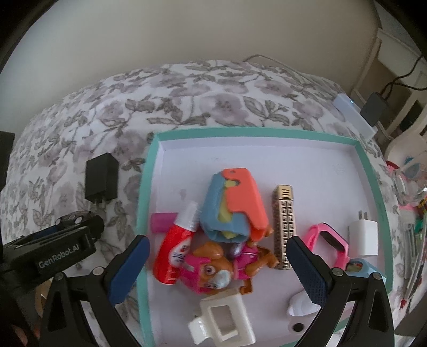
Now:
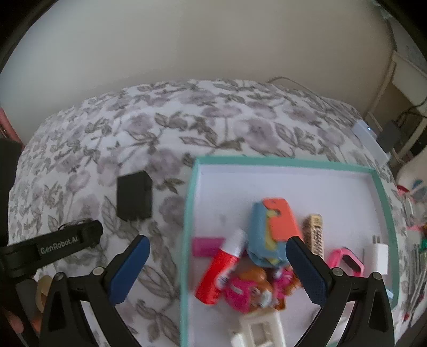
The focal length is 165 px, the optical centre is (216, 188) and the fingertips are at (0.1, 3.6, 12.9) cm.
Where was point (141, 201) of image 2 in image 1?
[104, 181]
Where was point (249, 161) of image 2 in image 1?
[209, 133]
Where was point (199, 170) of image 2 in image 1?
[160, 147]
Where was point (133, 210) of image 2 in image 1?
[98, 190]
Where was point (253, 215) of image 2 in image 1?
[210, 187]
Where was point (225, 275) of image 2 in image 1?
[179, 251]
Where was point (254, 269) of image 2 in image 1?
[209, 244]
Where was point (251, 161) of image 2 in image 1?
[211, 132]
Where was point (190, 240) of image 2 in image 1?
[148, 216]
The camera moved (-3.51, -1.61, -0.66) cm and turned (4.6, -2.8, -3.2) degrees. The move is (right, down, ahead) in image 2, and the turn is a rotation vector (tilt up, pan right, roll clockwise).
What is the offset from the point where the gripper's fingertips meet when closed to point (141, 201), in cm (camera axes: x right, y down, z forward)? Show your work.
Match in image 1: (104, 181)
Lens distortion: too large to triangulate
Estimated depth ≈ 16.7 cm
Right of the camera ≈ -8.2 cm
Down from the camera ≈ 1.5 cm
From the fingertips = (right, down, depth) − fingertips = (-8.2, 1.5, 16.7) − (0.1, 3.6, 12.9) = (-8.3, -2.1, 3.8) cm
Between the fingers? no
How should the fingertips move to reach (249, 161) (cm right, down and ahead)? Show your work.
Match in image 1: (209, 133)
Lens distortion: small
With the camera's turn undone = (209, 133) rotated by (-4.6, 2.8, 3.2) degrees = (220, 147)
Shift in x = 220 − 249 = -29 px
Pixels from centre = 220 − 216 = 4 px
Depth = (focal length × move right − pixels from centre × move ahead) ÷ shift = (165 × (-3.51) − 4 × (-0.66)) ÷ (-29) = (-579.15 − (-2.64)) ÷ (-29) = -576.51 ÷ (-29) = 19.9 cm
Right of the camera = (x − centre x) × depth ÷ focal length = (249 − 216) × 19.9 ÷ 165 = 4.0 cm
Down from the camera = (y − centre y) × depth ÷ focal length = (161 − 188) × 19.9 ÷ 165 = -3.3 cm
From the fingertips = (right, down, depth) − fingertips = (4.0, -3.3, 19.9) − (0.1, 3.6, 12.9) = (3.9, -6.9, 7.0) cm
Between the fingers? no
